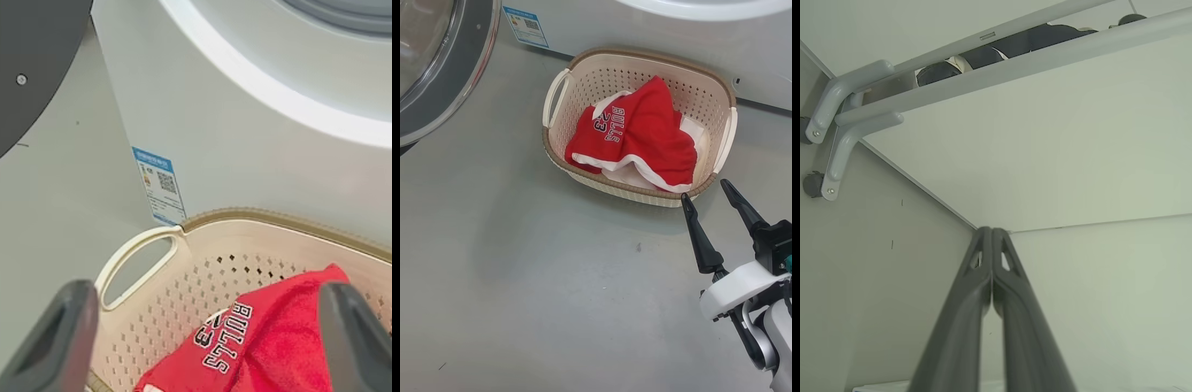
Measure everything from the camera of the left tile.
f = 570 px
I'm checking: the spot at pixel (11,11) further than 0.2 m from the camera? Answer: yes
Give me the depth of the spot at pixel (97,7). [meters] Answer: ~0.545 m
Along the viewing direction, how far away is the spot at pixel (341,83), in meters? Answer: ~0.429 m
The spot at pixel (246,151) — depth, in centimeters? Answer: ~52.0 cm
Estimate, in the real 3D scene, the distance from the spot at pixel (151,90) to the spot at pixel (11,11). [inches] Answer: ~7.1 in
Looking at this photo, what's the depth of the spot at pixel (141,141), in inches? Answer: ~25.0 in
